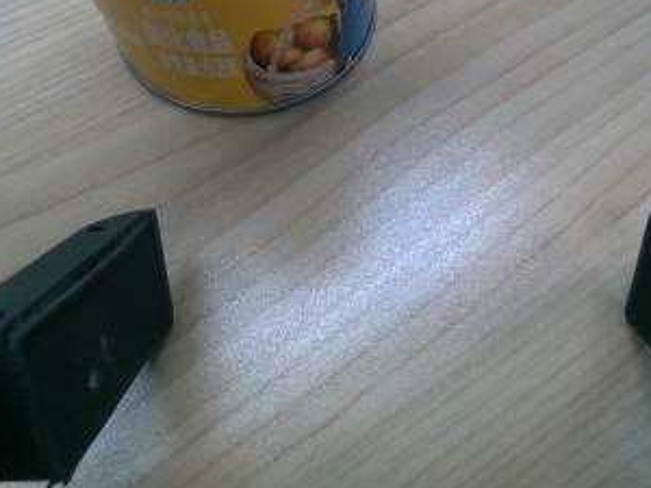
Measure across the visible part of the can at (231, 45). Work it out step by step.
Physical size: about 5.8 cm
Endpoints: (118, 45), (365, 45)
Size in the image = 365 - 118 = 247 px
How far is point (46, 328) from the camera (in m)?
0.06
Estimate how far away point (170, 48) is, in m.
0.10
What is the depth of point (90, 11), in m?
0.13
